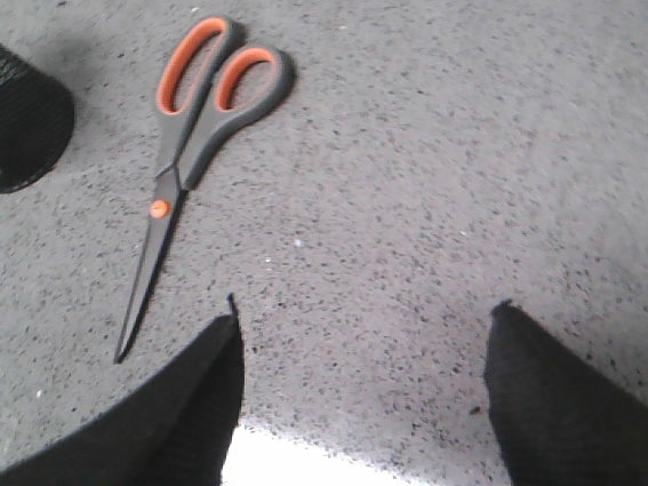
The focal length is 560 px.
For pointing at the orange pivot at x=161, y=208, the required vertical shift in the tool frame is down.
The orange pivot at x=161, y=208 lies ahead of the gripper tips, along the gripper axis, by 7.2 inches.
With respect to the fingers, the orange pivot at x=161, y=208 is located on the left.
